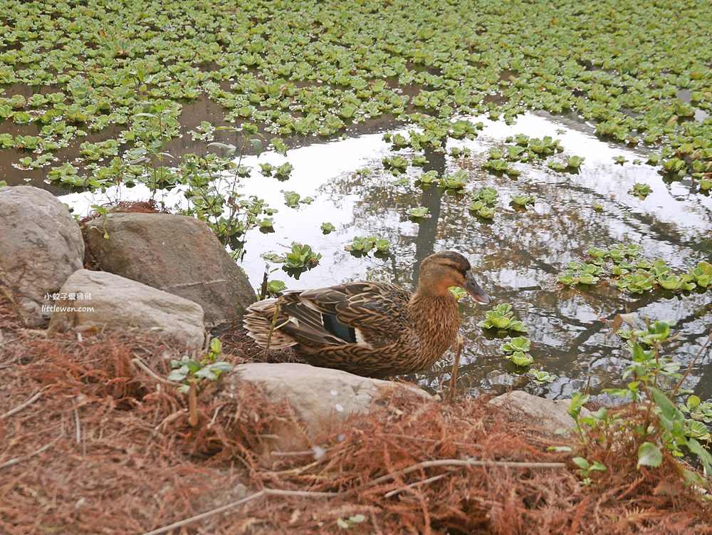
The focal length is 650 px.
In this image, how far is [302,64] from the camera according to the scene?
366 inches

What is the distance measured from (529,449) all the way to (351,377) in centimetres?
87

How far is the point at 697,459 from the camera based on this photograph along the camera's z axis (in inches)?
146

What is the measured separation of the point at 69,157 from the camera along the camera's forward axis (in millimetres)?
6496

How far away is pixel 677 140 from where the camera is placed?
788cm

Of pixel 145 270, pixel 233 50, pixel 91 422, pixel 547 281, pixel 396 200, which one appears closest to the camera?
pixel 91 422

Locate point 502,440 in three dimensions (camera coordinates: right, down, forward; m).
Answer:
(0.61, 0.72, 2.68)

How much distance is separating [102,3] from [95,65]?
3.06 meters

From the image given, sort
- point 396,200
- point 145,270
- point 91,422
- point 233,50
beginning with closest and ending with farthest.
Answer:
point 91,422 → point 145,270 → point 396,200 → point 233,50

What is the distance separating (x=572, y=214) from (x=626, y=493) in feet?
13.8

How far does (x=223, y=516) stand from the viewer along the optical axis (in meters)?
2.21

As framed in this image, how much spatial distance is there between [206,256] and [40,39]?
699 centimetres

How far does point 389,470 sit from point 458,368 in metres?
2.08

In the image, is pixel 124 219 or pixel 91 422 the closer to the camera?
pixel 91 422

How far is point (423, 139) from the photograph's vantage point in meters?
7.52

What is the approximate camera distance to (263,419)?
259 cm

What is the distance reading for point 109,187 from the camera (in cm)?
591

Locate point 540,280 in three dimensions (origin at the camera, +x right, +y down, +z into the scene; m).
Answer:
(1.52, 0.11, 5.37)

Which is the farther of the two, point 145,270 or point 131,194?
point 131,194

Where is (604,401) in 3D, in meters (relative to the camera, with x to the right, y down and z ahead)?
(1.57, 0.85, 4.11)

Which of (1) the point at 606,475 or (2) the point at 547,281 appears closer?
(1) the point at 606,475

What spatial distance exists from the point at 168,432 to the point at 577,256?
13.8ft

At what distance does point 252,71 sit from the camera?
9.28 m
